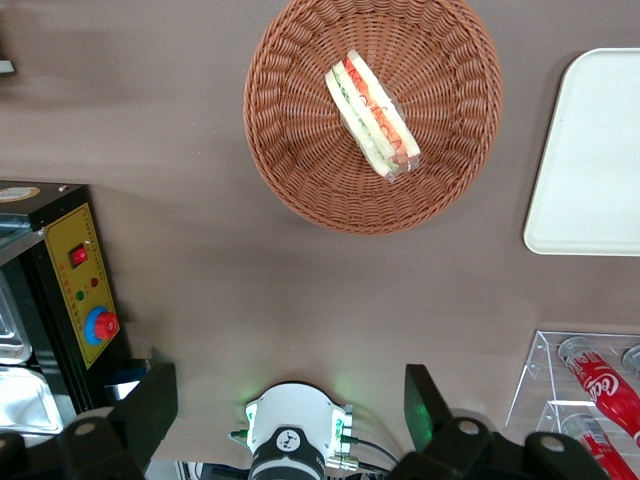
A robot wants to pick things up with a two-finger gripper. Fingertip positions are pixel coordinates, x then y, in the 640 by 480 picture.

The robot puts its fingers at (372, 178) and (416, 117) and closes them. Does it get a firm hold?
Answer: Yes

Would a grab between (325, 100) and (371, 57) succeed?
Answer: No

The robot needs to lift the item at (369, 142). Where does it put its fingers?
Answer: [[360, 165], [418, 122]]

